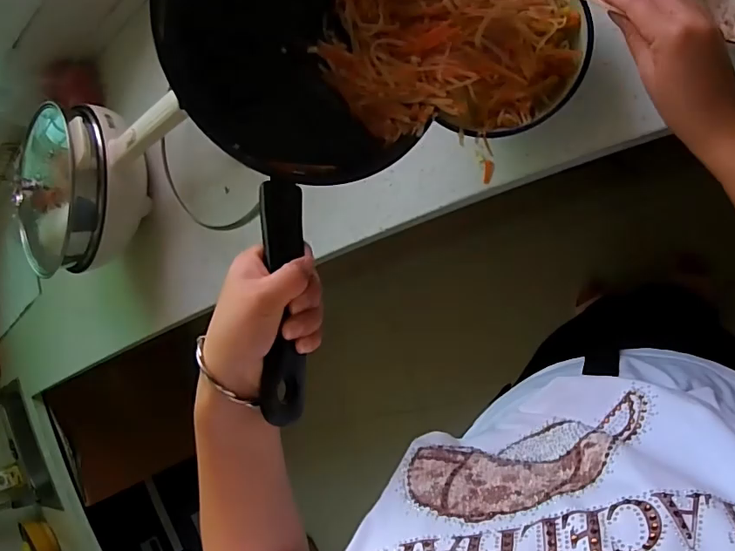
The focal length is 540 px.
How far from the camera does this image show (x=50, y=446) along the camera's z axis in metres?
1.58

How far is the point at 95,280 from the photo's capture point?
3.537 ft

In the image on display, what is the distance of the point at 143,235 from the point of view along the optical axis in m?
0.91

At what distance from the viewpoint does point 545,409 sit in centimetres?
37.5

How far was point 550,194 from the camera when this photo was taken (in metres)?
1.19

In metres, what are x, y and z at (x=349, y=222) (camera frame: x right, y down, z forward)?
(-0.022, -0.062, 0.637)

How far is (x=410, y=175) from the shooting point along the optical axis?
1.905 ft

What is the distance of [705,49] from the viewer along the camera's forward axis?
0.810 feet

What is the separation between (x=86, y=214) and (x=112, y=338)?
41.2cm

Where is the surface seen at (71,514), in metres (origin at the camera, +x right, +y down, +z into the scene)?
(-1.092, 0.798, 1.560)

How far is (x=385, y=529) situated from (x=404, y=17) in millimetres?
413

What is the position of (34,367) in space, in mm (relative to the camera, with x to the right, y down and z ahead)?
(-1077, 266, 1460)

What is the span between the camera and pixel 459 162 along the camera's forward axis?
1.793 ft

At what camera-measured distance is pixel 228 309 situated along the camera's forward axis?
1.090 feet

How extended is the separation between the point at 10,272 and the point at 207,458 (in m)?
1.61
